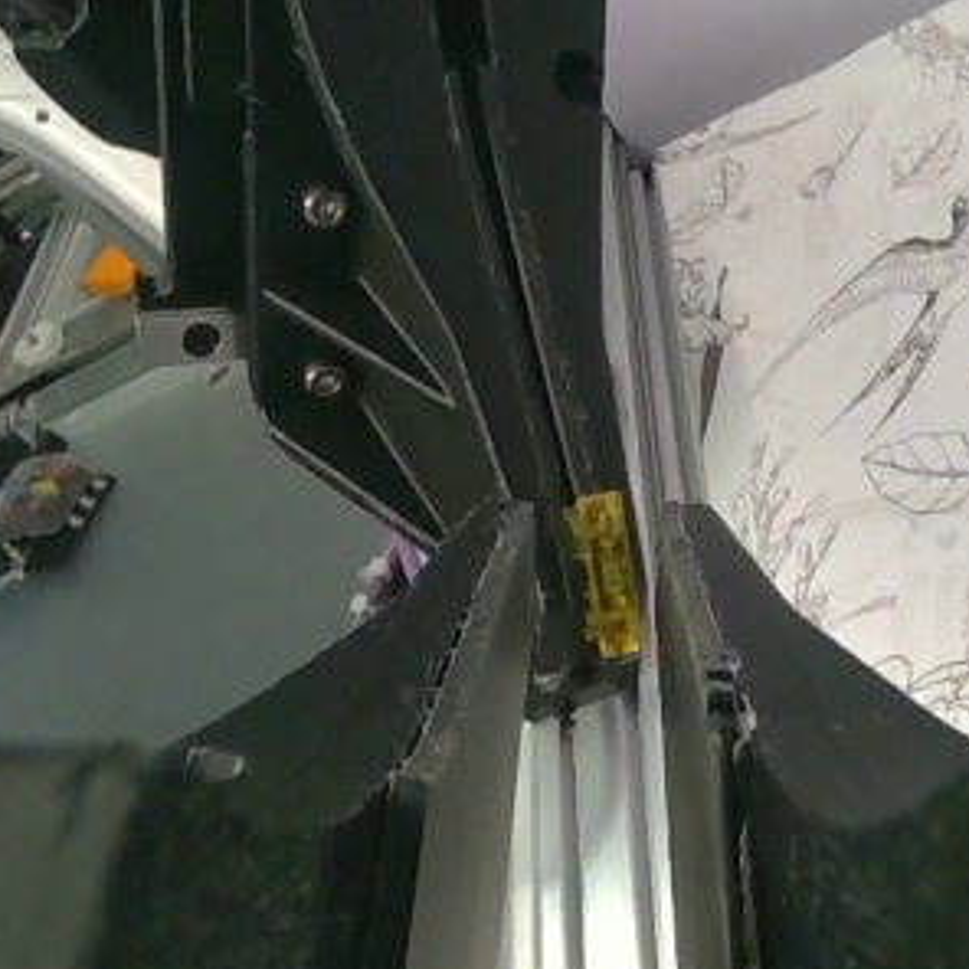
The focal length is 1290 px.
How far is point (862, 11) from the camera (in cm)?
74.8
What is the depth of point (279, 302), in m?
0.20
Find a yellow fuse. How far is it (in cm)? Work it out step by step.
Pixel: (603, 512)
Opposite edges: (596, 496), (619, 658)
Apparent size = sqrt((619 - 596)^2 + (658 - 496)^2) = 164 px
Physical size ≈ 2.0 cm
Depth = focal length * physical size / apparent size = 1290 * 2.0 / 164 = 15.7 cm
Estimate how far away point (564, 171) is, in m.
0.18
